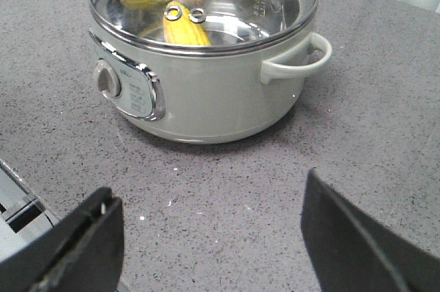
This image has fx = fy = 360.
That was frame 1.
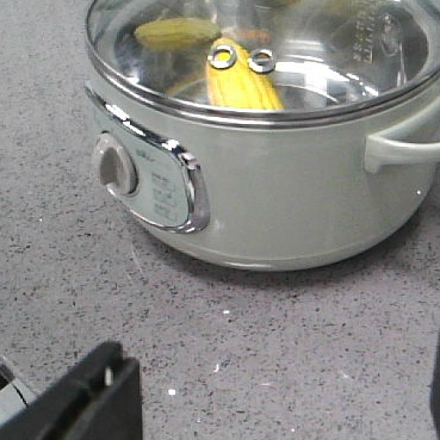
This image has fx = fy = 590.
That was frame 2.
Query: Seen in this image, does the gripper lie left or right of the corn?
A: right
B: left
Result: A
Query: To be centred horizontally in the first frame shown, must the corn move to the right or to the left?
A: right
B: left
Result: A
